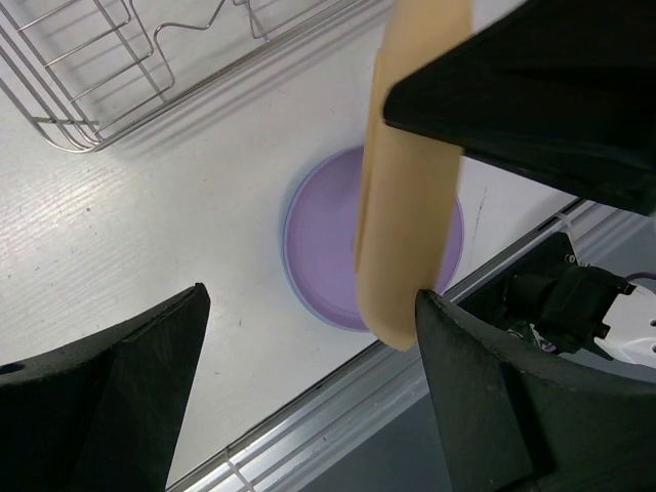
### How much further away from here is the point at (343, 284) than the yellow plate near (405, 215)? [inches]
Relative to the yellow plate near (405, 215), the point at (343, 284) is further back by 11.6 in.

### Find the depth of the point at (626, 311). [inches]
The camera sees the point at (626, 311) at a depth of 14.2 in.

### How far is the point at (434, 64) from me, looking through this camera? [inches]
The estimated depth of the point at (434, 64) from the camera is 4.9 in.

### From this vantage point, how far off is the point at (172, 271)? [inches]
As far as I can tell, the point at (172, 271) is 15.5 in from the camera.

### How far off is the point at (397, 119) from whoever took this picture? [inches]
From where the picture was taken, the point at (397, 119) is about 5.1 in away.

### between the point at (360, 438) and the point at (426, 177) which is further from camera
Of the point at (360, 438) and the point at (426, 177), the camera is farther from the point at (360, 438).

